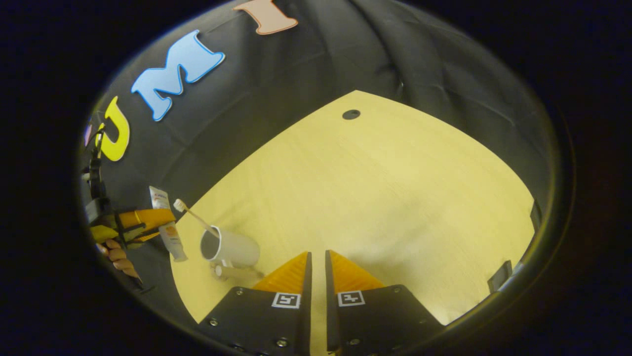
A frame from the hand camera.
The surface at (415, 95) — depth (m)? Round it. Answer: Close to 0.44 m.
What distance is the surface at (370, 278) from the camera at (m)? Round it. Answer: Its depth is about 0.09 m.
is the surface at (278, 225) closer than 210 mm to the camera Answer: No
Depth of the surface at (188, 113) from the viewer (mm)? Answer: Somewhere near 360 mm.
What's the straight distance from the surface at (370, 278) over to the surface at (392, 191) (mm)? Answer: ~200 mm
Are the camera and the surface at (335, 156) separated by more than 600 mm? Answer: No
